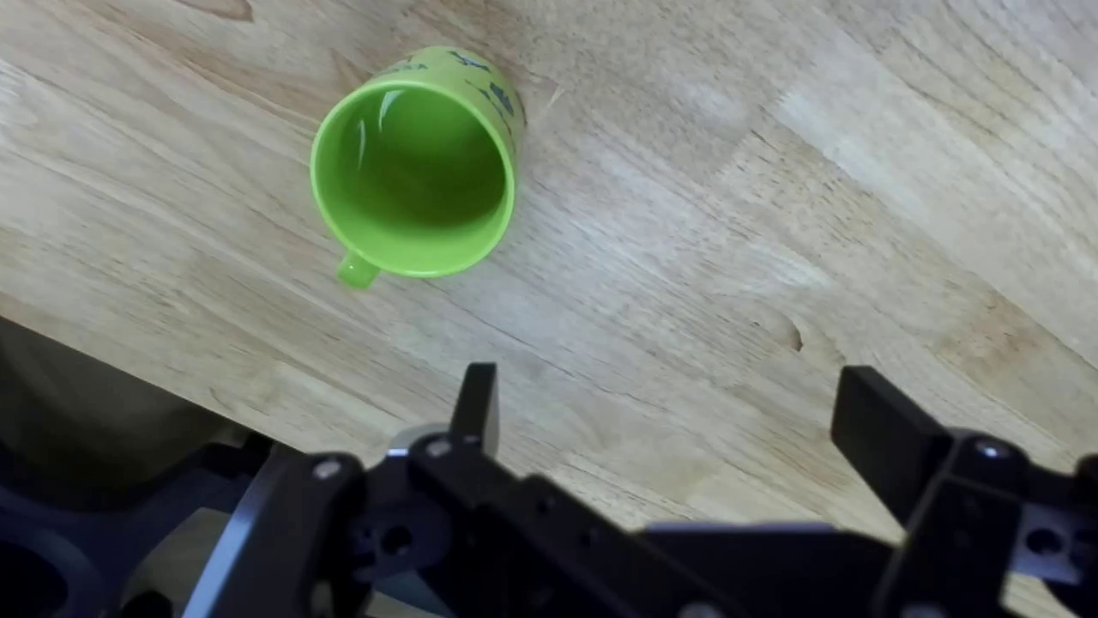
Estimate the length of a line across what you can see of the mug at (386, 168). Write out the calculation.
Actual size ≈ 8.7 cm
Edge pixels: (310, 180), (517, 149)
Size in the image = sqrt((517 - 310)^2 + (180 - 149)^2) = 209 px
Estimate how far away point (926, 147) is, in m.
0.345
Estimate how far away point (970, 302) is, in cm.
39.5
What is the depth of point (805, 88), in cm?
33.1
